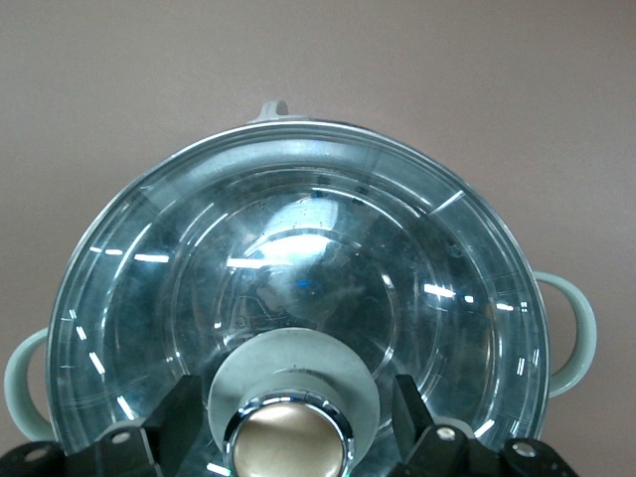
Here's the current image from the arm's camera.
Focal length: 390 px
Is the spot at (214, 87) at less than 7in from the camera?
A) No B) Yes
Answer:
A
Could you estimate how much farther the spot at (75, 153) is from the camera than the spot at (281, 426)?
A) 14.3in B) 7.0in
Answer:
B
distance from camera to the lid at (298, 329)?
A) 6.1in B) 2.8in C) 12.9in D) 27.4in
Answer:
A
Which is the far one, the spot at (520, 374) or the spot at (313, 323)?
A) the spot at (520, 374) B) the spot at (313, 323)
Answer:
B
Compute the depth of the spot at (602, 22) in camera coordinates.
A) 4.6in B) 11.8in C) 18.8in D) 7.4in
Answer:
B
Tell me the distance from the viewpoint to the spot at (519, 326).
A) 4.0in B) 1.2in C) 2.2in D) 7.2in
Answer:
D
